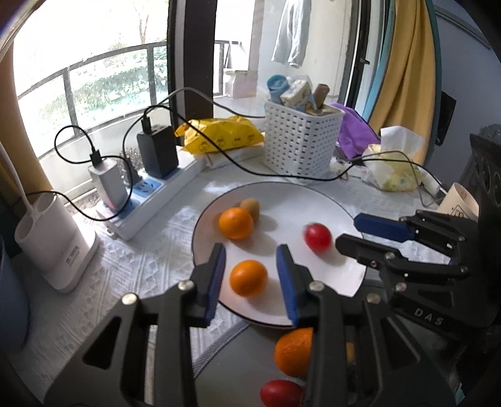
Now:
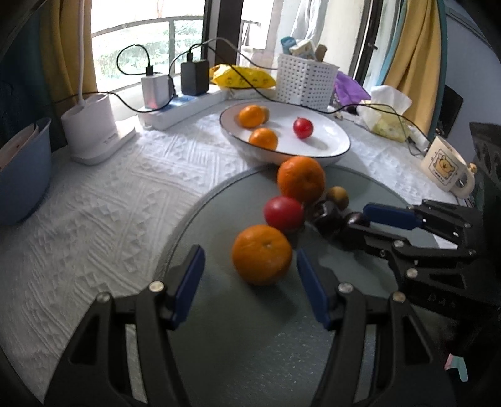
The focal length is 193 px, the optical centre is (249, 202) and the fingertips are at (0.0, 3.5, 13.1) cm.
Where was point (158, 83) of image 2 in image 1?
[107, 180]
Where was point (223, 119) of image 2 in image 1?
[199, 234]
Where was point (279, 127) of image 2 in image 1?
[274, 228]
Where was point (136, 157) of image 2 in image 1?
[104, 293]
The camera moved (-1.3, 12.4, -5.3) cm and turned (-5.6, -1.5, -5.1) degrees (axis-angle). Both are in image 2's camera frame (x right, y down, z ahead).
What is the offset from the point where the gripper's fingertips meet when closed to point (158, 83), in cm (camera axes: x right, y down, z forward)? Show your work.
Match in image 1: (107, 180)
Lens distortion: too large to triangulate
Estimated depth: about 22.5 cm
Right of the camera: about -13.7 cm
Down from the camera: about -17.9 cm
Offset = (right, down, depth) - fingertips = (-13.7, -17.9, 22.5) - (0.0, 3.5, 13.1) = (-13.7, -21.4, 9.4) cm
Is that point where the fingertips would close? no
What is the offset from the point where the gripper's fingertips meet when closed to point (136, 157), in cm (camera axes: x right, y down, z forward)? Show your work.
Match in image 1: (104, 293)
Lens distortion: too large to triangulate
Estimated depth: about 20.7 cm
Right of the camera: about -14.2 cm
Down from the camera: about -5.6 cm
Offset = (right, down, depth) - fingertips = (-14.2, -5.6, 20.7) - (0.0, 3.5, 13.1) = (-14.2, -9.1, 7.6) cm
Is that point where the fingertips would close? no
